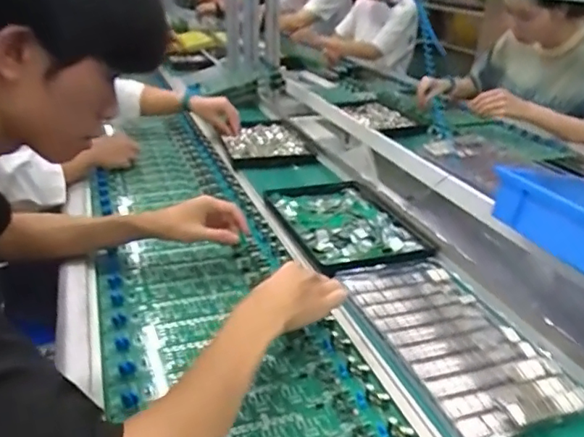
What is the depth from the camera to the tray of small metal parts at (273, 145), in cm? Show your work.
Edge pixels: (225, 149), (304, 140)
True size across the view ~ 18.9 cm
Apparent size = sqrt((304 - 225)**2 + (149 - 140)**2) = 80 px
Focal length ~ 550 px
Depth = focal length * true size / apparent size = 550 * 18.9 / 80 = 129.9 cm
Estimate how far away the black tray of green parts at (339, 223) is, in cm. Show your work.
Edge pixels: (264, 193), (433, 251)
True size across the view ~ 29.8 cm
Apparent size = sqrt((433 - 264)**2 + (251 - 193)**2) = 179 px
Depth = focal length * true size / apparent size = 550 * 29.8 / 179 = 91.6 cm
